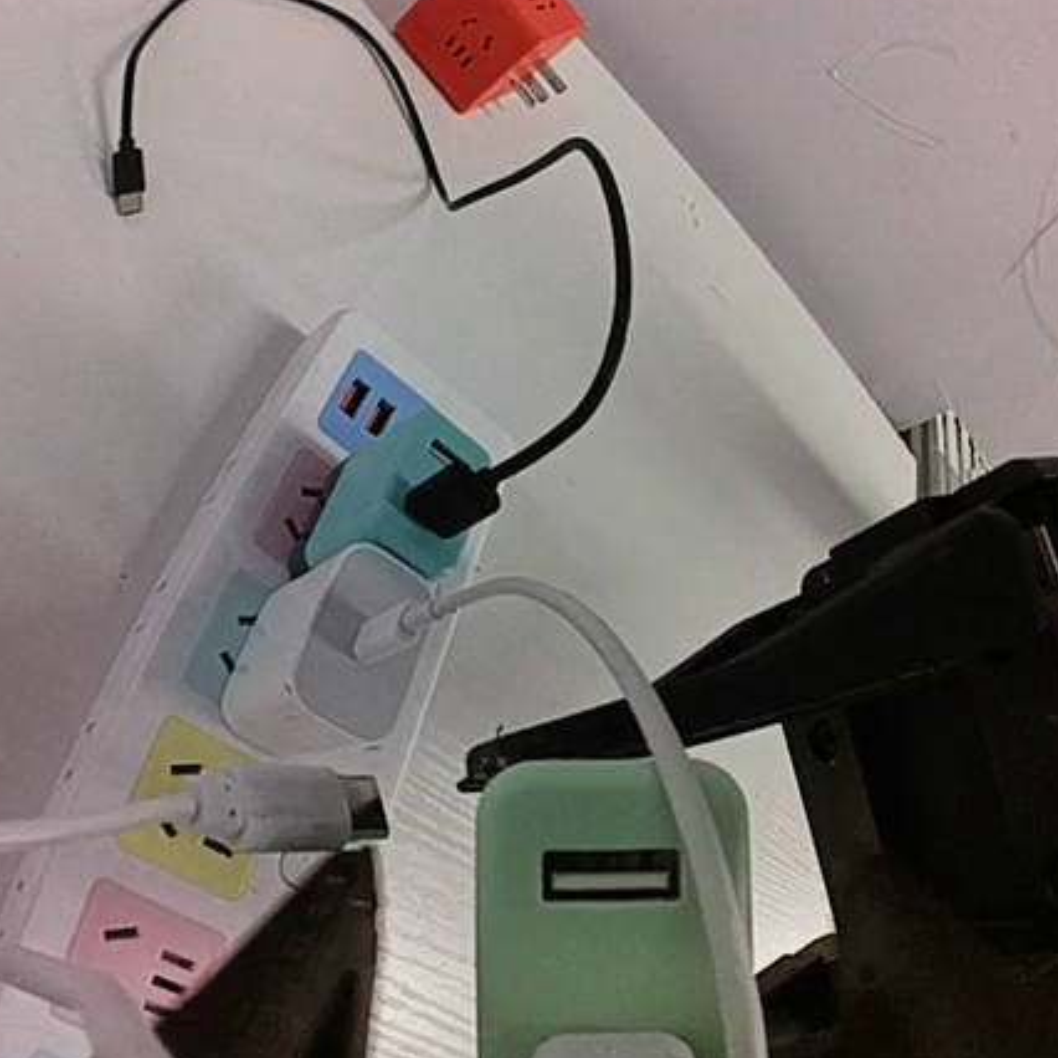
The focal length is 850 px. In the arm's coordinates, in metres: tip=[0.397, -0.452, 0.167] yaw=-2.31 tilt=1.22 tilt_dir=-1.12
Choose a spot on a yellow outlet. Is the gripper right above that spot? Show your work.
Yellow outlet: at (185, 751)
Spot straight below the gripper: (233, 905)
Gap right in the picture: about -0.018 m
Gap up in the picture: about 0.033 m
Picture right, in the arm's axes = (cos(yaw), sin(yaw)) = (cos(-2.31), sin(-2.31)) = (-0.674, -0.739)
Picture up, in the arm's axes = (-sin(yaw), cos(yaw)) = (0.739, -0.674)
Move = gap right * picture right + gap up * picture up = -0.018 * (-0.674, -0.739) + 0.033 * (0.739, -0.674) = (0.037, -0.009) m
Target = tip + move = (0.397, -0.452) + (0.037, -0.009) = (0.434, -0.461) m
Distance to move = sqrt(0.037^2 + (-0.009)^2) = 0.038 m
Lined up (within 0.02 m)? 0.038 >= 0.02, so no
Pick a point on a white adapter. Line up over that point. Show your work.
White adapter: at (301, 699)
Spot straight below the gripper: (233, 905)
Gap right in the picture: about -0.009 m, after correcting for the viewing angle (in raw pixels, the point is right of the landing spot)
Gap up in the picture: about 0.041 m
Picture right, in the arm's axes = (cos(yaw), sin(yaw)) = (cos(-2.31), sin(-2.31)) = (-0.674, -0.739)
Picture up, in the arm's axes = (-sin(yaw), cos(yaw)) = (0.739, -0.674)
Move = gap right * picture right + gap up * picture up = -0.009 * (-0.674, -0.739) + 0.041 * (0.739, -0.674) = (0.036, -0.021) m
Target = tip + move = (0.397, -0.452) + (0.036, -0.021) = (0.433, -0.473) m
Distance to move = sqrt(0.036^2 + (-0.021)^2) = 0.042 m
Lined up to begin with (within 0.02 m)? 0.042 >= 0.02, so no
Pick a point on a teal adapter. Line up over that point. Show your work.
Teal adapter: at (363, 512)
Spot straight below the gripper: (233, 905)
Gap right in the picture: about -0.002 m
Gap up in the picture: about 0.088 m
Picture right, in the arm's axes = (cos(yaw), sin(yaw)) = (cos(-2.31), sin(-2.31)) = (-0.674, -0.739)
Picture up, in the arm's axes = (-sin(yaw), cos(yaw)) = (0.739, -0.674)
Move = gap right * picture right + gap up * picture up = -0.002 * (-0.674, -0.739) + 0.088 * (0.739, -0.674) = (0.066, -0.058) m
Target = tip + move = (0.397, -0.452) + (0.066, -0.058) = (0.463, -0.510) m
Distance to move = sqrt(0.066^2 + (-0.058)^2) = 0.088 m
Lined up to begin with (within 0.02 m)? 0.088 >= 0.02, so no
